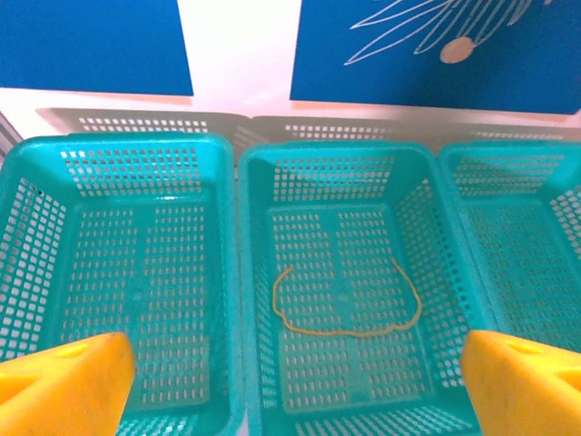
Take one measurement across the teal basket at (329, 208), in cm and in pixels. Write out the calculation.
Physical size ~ 25.6 cm
Edges: (242, 292), (475, 285)
Size in pixels = sqrt((475 - 242)**2 + (292 - 285)**2) = 233 px
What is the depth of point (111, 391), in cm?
8.5
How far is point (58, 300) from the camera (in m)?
0.437
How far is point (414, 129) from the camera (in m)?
0.528
